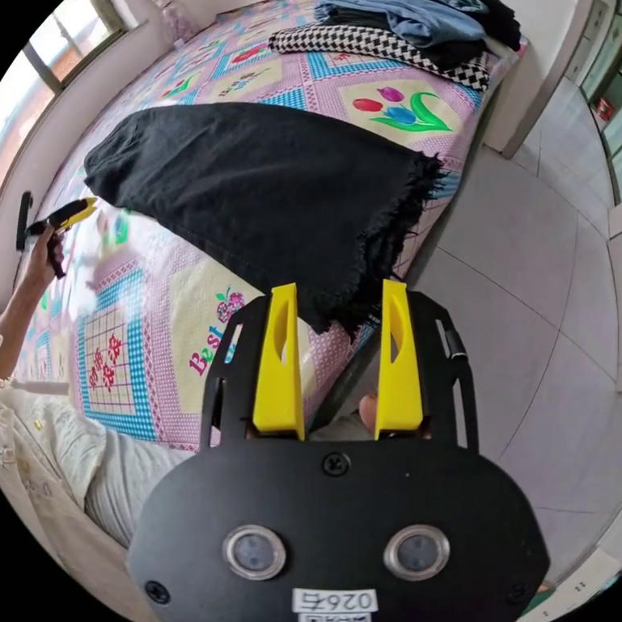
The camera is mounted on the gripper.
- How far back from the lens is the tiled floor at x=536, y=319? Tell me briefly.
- The tiled floor at x=536, y=319 sits about 671 millimetres away.
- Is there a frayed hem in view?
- Yep
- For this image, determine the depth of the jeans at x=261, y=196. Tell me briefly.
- 211 millimetres, roughly.
